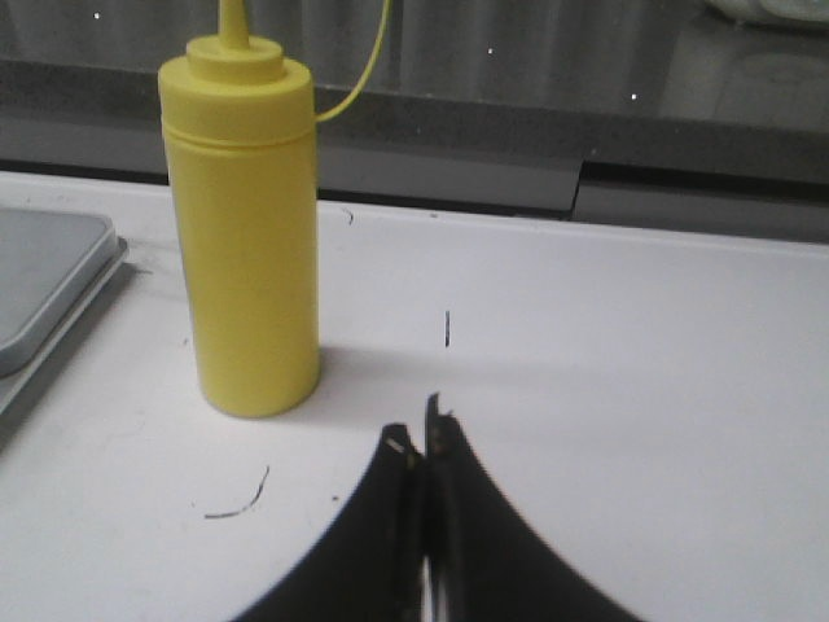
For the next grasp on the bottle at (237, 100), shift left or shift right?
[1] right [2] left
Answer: 2
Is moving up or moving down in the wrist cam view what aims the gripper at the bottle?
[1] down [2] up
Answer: 2
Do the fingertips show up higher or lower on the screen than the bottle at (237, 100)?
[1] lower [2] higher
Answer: 1
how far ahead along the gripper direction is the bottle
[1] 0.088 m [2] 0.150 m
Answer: 2
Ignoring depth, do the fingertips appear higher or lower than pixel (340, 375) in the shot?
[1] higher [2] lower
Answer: 2
